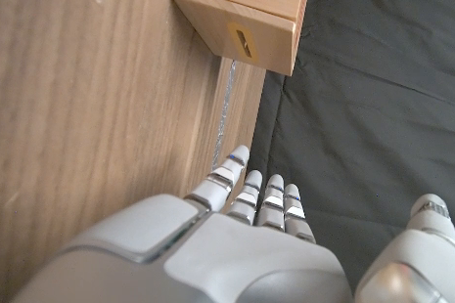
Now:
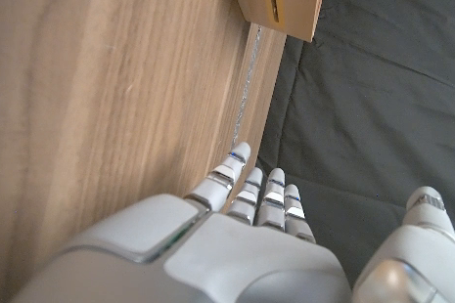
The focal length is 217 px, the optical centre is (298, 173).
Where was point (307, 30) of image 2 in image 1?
[286, 64]
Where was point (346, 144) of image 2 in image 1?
[337, 165]
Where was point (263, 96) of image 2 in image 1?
[245, 123]
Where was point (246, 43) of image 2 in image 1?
[217, 78]
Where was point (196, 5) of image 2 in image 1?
[134, 55]
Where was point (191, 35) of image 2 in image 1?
[130, 92]
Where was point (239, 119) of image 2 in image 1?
[215, 158]
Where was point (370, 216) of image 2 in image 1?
[366, 239]
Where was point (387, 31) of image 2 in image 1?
[373, 47]
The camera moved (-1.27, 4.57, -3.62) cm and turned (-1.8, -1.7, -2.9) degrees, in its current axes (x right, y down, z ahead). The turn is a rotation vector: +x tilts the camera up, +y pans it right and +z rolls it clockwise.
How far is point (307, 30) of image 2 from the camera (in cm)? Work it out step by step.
Same point in image 1: (286, 64)
Lens distortion: small, but non-square pixels can throw off triangulation
Depth ≈ 25.2 cm
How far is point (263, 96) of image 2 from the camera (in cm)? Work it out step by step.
Same point in image 1: (245, 123)
Lens distortion: small, but non-square pixels can throw off triangulation
Depth ≈ 49.8 cm
